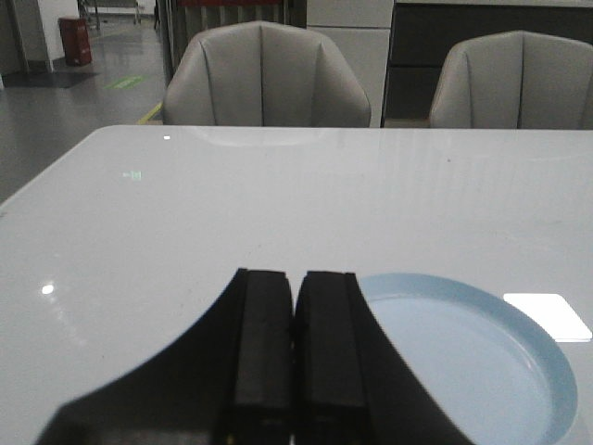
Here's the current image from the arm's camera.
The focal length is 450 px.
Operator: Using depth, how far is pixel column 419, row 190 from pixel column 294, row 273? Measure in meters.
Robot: 0.269 m or so.
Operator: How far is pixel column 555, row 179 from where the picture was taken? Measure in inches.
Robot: Roughly 26.7 in.
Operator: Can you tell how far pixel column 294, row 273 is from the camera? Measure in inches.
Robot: About 17.5 in.
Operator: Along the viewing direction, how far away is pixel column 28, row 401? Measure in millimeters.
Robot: The camera is 305 mm from pixel column 28, row 401.
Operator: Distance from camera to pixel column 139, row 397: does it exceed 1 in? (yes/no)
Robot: yes
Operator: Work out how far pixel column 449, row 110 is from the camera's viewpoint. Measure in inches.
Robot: Roughly 39.6 in from the viewpoint.
